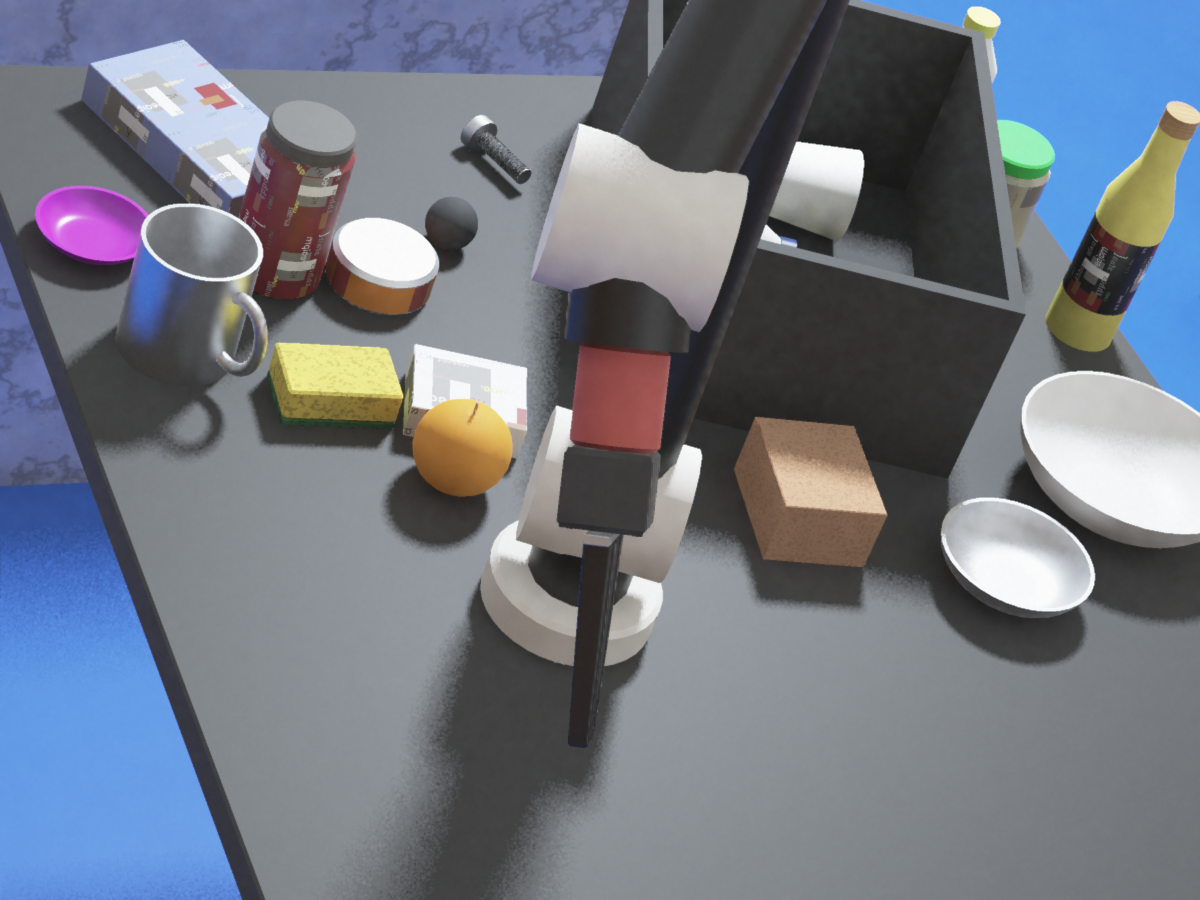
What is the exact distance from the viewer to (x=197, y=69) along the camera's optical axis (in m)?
2.57

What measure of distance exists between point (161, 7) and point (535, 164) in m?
0.51

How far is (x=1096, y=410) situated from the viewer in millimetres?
2586

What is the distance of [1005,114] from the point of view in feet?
14.80

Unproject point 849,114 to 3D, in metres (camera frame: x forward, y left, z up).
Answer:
(2.747, -0.217, 0.291)

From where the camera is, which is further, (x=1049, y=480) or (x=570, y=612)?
(x=1049, y=480)

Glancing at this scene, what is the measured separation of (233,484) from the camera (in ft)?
7.40

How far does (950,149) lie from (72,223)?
0.75 m

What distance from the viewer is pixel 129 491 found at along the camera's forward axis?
7.280 ft

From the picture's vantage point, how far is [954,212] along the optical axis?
2.62 m

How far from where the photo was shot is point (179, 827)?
304.7 cm

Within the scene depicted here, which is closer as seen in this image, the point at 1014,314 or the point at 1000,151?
the point at 1014,314

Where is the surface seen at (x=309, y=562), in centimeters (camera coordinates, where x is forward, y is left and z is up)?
(221.7, 20.4, -7.9)

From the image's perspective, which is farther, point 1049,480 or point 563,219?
point 1049,480

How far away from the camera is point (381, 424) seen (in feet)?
7.70

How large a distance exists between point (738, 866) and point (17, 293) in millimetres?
1321

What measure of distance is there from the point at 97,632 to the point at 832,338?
42.83 inches

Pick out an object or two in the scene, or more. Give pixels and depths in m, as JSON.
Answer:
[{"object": "bottle", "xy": [1122, 238], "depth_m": 2.622}, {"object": "mug", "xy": [191, 297], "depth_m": 2.267}]
